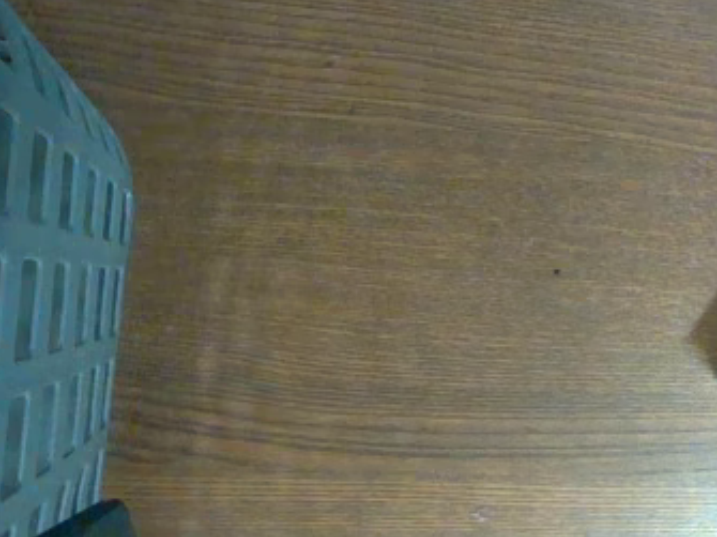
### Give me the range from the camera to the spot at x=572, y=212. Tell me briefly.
The distance between the lens and the spot at x=572, y=212 is 0.343 metres.

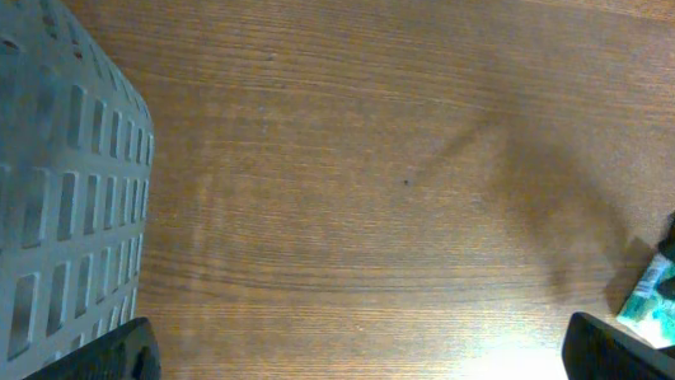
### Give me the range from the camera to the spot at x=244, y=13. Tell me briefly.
The distance between the lens and the spot at x=244, y=13 is 0.343 metres.

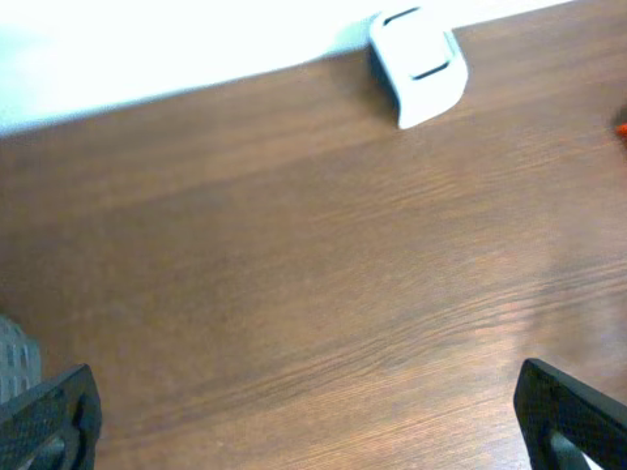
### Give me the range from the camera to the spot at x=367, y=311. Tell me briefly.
The distance between the lens and the spot at x=367, y=311 is 0.482 metres.

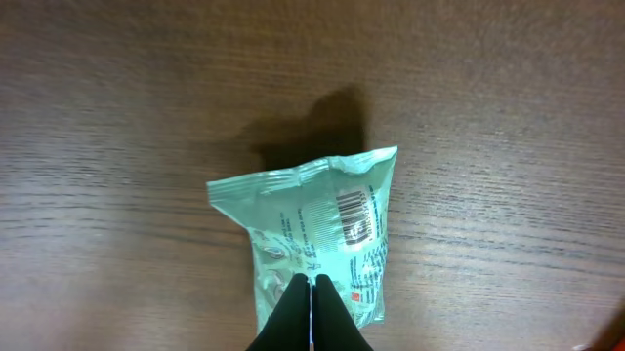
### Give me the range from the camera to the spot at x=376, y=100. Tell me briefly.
The distance between the lens and the spot at x=376, y=100 is 0.144 metres.

